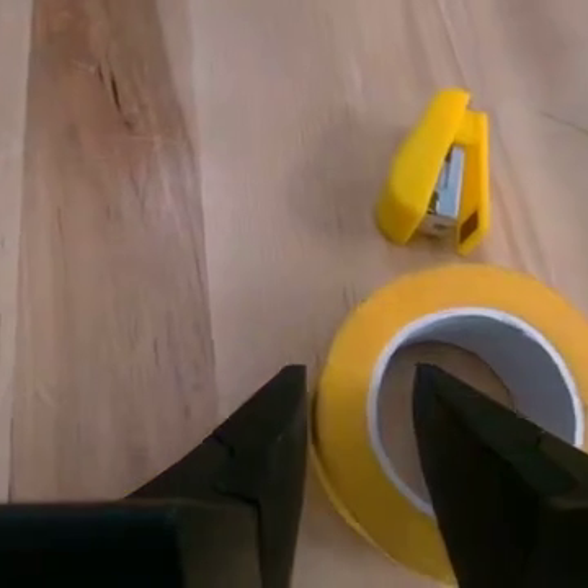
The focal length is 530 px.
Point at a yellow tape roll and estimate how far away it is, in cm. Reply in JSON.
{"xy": [345, 396], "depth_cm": 9.8}
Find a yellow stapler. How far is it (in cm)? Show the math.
Position in the image: (441, 169)
Edge pixels: (429, 236), (455, 88)
Span in the image = sqrt((455 - 429)^2 + (236 - 88)^2) = 150 px
Physical span ≈ 3.8 cm
Depth = focal length * physical span / span in the image = 530 * 3.8 / 150 = 13.4 cm
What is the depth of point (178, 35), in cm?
15.1
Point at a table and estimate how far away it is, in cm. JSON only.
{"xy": [79, 244], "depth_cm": 12.7}
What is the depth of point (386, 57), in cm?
15.6
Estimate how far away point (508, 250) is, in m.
0.139
